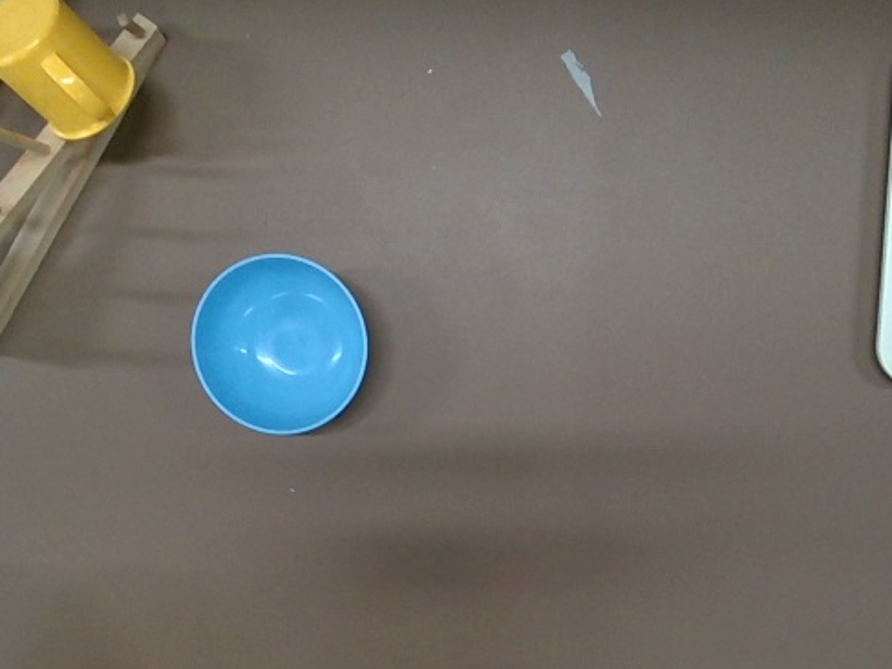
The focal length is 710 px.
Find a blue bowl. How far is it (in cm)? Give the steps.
Pixel: (280, 329)
Opposite edges: (279, 254), (279, 434)
Apparent size = 434 - 254 = 180 px
Actual size ~ 13.6 cm
Distance = focal length * actual size / apparent size = 710 * 13.6 / 180 = 53.6 cm
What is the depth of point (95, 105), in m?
0.481
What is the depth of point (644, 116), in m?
0.535
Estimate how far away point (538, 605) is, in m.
0.596
